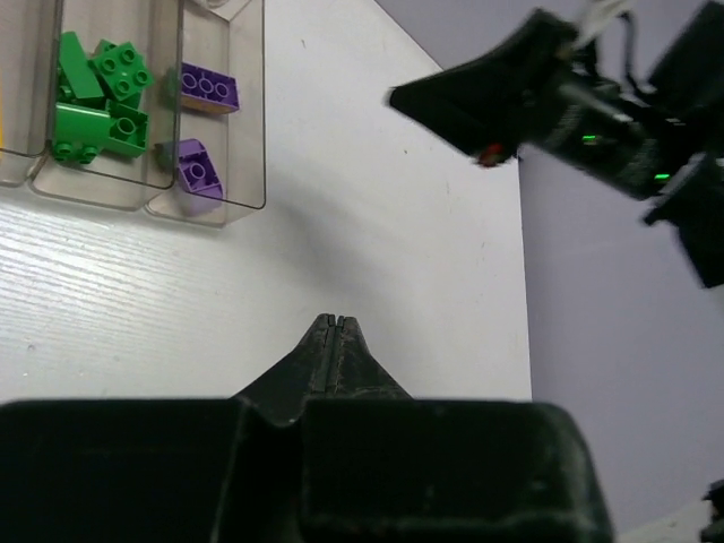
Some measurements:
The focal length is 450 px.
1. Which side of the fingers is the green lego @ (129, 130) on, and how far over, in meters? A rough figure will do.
Estimate: 0.17 m left.
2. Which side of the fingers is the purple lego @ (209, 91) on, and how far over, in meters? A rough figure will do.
Estimate: 0.13 m left.
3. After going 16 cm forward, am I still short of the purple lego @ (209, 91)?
yes
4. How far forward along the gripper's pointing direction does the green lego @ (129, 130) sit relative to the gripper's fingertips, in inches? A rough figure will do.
Approx. 9 in.
